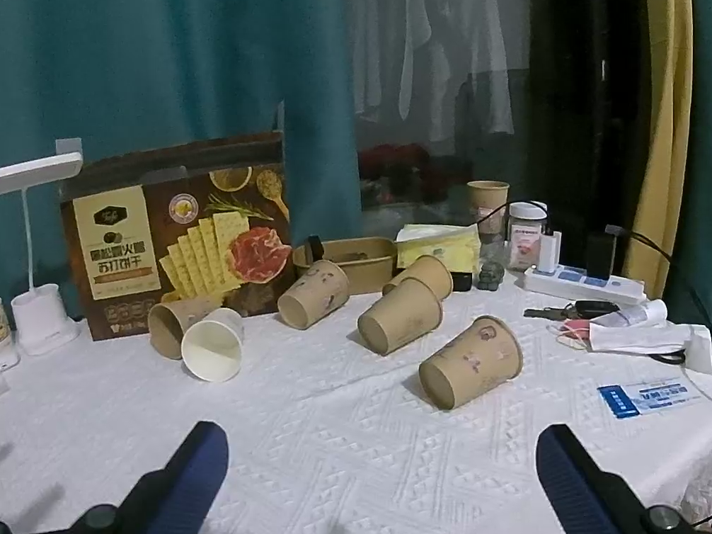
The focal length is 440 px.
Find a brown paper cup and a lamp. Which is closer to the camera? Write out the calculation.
Brown paper cup: at (485, 357), depth ≈ 39.5 cm
Lamp: at (44, 325), depth ≈ 53.7 cm
Compare the depths: 39.5 < 53.7
Closer to the camera: brown paper cup
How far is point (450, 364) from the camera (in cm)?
39.1
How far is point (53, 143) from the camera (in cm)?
50.8
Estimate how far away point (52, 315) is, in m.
0.551
